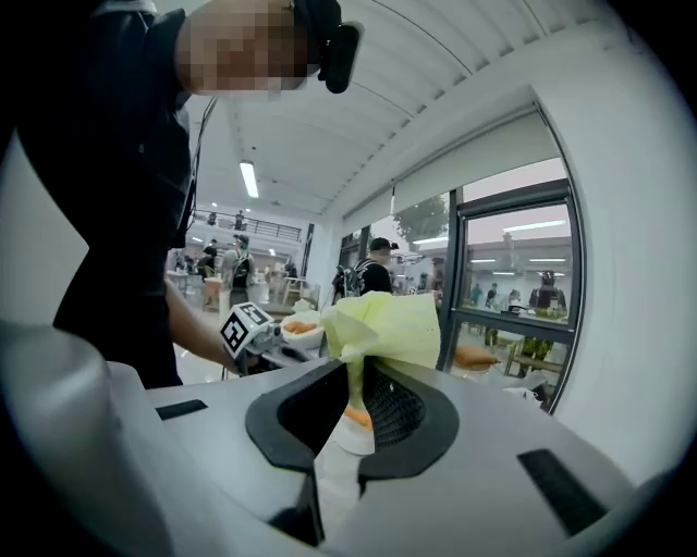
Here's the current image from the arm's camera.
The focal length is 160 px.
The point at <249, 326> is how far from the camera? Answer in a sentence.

The depth is 226 mm.

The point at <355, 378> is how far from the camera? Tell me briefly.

97 mm or so.

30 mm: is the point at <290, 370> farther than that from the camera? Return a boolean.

true

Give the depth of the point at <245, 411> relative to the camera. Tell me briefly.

About 43 mm.

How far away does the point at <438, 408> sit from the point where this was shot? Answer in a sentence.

It's roughly 49 mm from the lens.

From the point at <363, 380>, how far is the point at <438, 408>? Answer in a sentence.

I'd say 58 mm.

